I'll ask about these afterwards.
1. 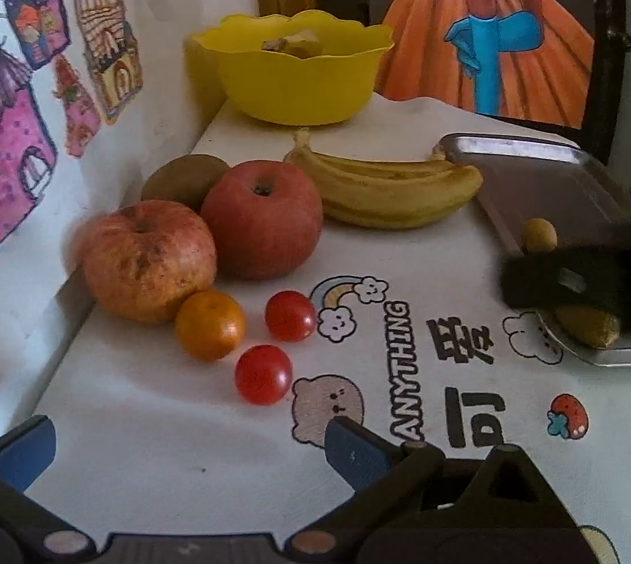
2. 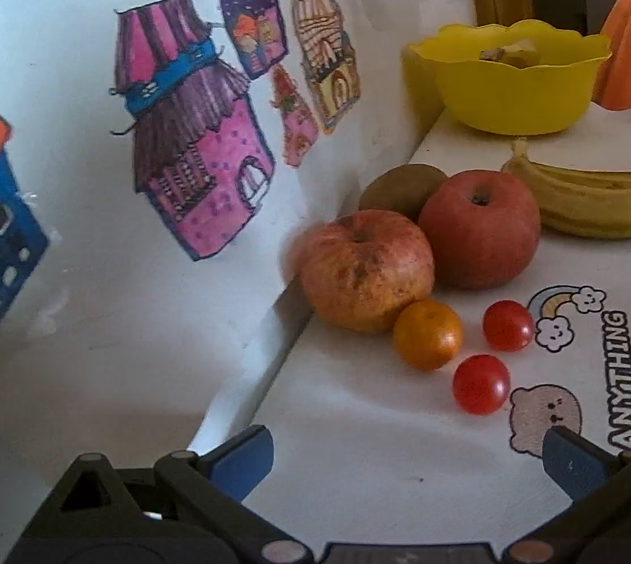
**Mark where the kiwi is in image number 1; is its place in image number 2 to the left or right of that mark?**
right

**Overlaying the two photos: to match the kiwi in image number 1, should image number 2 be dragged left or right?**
left

